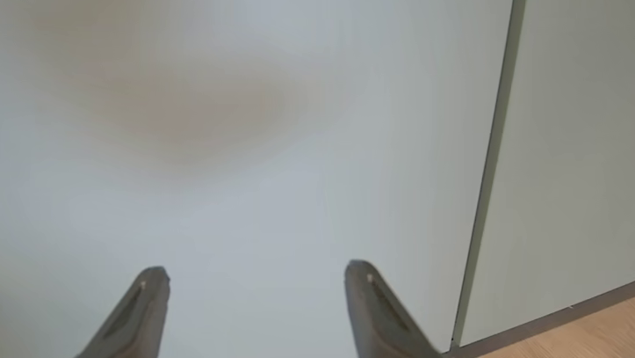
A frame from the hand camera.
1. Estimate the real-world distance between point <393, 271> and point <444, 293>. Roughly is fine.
8 centimetres
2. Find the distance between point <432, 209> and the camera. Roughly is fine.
36 centimetres
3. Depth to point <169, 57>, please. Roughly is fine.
22 centimetres
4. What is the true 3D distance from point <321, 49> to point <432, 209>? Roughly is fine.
17 centimetres
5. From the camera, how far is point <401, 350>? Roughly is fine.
8 centimetres
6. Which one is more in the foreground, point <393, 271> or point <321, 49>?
Point <321, 49>
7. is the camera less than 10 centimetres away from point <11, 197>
No
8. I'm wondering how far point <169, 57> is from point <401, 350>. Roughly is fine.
19 centimetres
